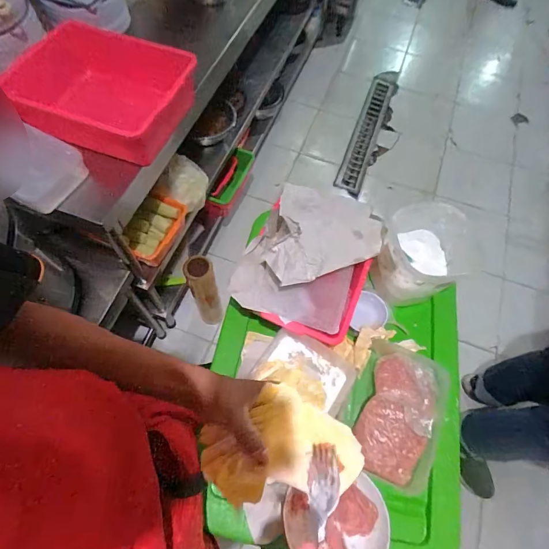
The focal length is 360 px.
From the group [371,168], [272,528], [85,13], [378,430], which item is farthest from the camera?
[371,168]

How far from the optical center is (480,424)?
1448mm

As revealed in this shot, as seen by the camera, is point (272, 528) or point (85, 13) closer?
point (272, 528)

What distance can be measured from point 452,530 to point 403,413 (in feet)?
0.659

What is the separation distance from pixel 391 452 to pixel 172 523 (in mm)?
406

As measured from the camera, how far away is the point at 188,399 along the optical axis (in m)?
0.385

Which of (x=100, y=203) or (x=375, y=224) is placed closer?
(x=375, y=224)

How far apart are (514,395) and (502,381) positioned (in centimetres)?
6.0

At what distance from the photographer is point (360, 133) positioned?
240.6 centimetres

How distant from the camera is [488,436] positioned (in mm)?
1415

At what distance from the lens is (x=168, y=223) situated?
4.276 ft

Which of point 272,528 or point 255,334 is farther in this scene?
point 255,334

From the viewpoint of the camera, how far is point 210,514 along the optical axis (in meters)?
0.620

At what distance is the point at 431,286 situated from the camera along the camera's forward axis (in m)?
0.692

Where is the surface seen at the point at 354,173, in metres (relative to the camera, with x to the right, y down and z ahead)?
(0.522, -0.653, 2.321)

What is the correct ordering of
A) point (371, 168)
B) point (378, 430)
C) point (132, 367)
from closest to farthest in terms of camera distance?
point (132, 367) → point (378, 430) → point (371, 168)

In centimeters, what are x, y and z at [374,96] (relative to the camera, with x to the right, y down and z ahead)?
(71.0, -126.6, 253.9)

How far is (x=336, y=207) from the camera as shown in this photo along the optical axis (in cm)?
82.0

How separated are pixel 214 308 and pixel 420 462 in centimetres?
114.8

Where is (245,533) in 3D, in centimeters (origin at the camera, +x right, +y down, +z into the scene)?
(-4.8, 43.6, 60.2)

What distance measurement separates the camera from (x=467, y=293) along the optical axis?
188.2cm

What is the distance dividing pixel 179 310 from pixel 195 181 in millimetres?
606

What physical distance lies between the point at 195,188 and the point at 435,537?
118.9 centimetres
